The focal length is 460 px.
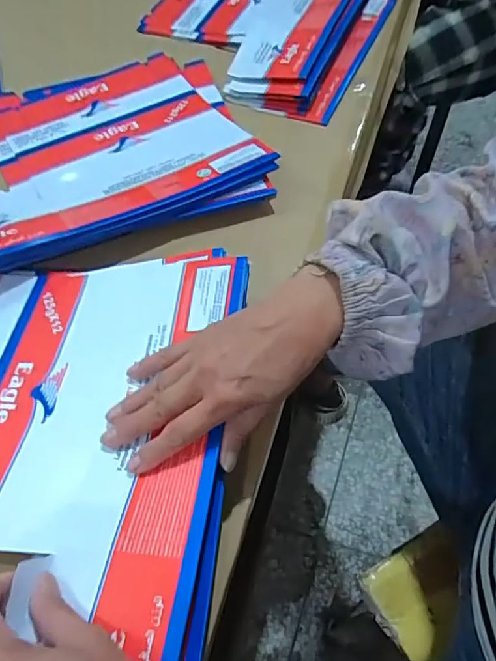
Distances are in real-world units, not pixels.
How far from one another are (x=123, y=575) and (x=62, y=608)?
0.04 m

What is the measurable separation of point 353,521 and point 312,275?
2.790 ft

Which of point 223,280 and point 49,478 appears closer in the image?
point 49,478

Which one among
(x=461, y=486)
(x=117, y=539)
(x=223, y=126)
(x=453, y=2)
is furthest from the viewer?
(x=453, y=2)

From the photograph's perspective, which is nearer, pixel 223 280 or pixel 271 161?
pixel 223 280

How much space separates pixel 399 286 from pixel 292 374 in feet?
0.29

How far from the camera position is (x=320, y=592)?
0.91m

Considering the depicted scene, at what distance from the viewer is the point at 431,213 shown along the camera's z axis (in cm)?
31.0

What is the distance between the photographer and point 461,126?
1824mm

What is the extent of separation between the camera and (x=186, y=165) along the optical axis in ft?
1.73

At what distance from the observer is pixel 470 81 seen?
869 millimetres

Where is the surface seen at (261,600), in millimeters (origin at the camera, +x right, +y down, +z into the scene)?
(28, 558, 899)

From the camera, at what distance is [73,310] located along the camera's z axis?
16.25 inches

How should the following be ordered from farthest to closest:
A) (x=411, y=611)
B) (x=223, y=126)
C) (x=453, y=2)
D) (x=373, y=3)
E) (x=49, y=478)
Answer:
(x=453, y=2) → (x=373, y=3) → (x=223, y=126) → (x=411, y=611) → (x=49, y=478)

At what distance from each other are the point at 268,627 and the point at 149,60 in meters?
0.99

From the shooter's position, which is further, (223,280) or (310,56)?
(310,56)

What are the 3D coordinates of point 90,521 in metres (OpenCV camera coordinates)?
(-0.099, 0.122, 0.288)

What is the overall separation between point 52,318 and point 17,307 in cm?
4.0

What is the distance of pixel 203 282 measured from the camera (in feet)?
1.24

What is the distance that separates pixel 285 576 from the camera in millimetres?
925

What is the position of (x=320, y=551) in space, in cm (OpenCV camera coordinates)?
(15.9, 48.4, 95.4)

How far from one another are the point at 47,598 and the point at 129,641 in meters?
0.05

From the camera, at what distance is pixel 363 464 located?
3.488 ft
